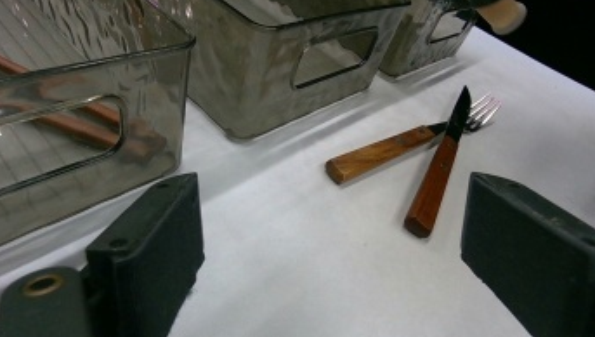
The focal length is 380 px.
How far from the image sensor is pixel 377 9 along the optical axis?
24.4cm

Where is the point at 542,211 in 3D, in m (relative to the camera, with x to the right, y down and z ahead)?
(0.050, 0.009, 0.076)

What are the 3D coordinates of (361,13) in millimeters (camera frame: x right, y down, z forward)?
(40, -96, 232)

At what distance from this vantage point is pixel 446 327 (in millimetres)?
179

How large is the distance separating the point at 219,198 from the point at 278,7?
243mm

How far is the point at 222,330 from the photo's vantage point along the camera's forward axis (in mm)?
152

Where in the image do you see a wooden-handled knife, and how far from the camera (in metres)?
(438,172), 0.247 metres

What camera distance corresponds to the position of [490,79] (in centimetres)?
41.5

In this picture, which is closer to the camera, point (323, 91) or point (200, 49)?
point (200, 49)

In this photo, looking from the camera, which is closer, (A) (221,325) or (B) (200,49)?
(A) (221,325)

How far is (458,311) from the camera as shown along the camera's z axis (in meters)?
0.187

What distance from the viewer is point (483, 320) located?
18.7 centimetres

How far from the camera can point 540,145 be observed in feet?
1.107

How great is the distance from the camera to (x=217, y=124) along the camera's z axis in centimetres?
23.7

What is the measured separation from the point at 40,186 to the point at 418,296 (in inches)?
6.89

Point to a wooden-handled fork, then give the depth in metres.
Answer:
(396,150), 0.254 metres

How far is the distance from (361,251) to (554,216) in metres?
0.130

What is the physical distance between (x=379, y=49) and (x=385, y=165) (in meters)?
0.092

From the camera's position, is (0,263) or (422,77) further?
(422,77)
